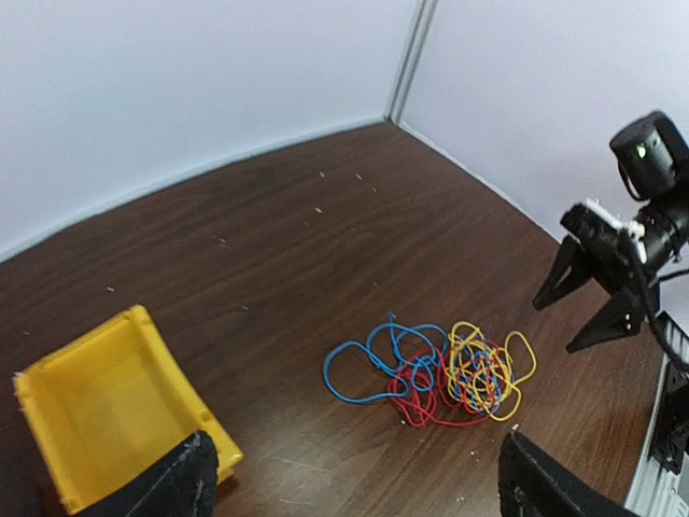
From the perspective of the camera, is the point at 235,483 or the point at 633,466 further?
the point at 633,466

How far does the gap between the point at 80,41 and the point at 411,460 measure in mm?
547

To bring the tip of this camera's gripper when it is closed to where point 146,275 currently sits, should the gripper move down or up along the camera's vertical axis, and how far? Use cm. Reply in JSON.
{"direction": "up", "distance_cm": 4.7}

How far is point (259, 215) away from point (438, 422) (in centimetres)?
32.0

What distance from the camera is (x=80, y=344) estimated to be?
0.241m

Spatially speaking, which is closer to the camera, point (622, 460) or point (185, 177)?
point (622, 460)

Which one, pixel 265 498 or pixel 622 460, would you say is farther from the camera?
pixel 622 460

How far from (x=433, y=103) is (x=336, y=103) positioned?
0.213 m

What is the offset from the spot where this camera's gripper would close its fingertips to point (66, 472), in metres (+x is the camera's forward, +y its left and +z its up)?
(0.063, 0.185, -0.077)

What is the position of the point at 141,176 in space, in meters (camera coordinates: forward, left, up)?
(0.445, 0.301, 0.133)

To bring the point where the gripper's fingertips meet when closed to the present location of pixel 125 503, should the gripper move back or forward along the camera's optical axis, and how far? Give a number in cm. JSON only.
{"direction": "back", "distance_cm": 4.0}

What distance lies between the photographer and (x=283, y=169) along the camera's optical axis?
1.730ft

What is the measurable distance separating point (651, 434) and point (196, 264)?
2.045ft

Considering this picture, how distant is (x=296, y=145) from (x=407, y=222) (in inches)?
9.20

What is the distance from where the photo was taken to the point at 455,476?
0.929ft

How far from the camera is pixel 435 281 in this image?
1.439 ft

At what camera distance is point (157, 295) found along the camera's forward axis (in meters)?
0.340

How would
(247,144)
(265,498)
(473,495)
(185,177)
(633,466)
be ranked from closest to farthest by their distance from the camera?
(265,498)
(473,495)
(633,466)
(185,177)
(247,144)

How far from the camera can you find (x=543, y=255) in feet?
1.743

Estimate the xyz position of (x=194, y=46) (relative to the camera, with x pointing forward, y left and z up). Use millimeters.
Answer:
(376, 205, 286)

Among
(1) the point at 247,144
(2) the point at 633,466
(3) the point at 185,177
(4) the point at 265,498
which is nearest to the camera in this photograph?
(4) the point at 265,498

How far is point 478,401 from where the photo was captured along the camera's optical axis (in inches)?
12.30

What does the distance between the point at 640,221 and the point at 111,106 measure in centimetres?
59.3

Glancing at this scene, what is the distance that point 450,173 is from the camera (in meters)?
0.626

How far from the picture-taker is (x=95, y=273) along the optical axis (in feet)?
1.102

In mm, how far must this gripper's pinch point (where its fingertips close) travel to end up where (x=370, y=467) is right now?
218

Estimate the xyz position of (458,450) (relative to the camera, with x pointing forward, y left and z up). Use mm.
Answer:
(301, -98, -169)
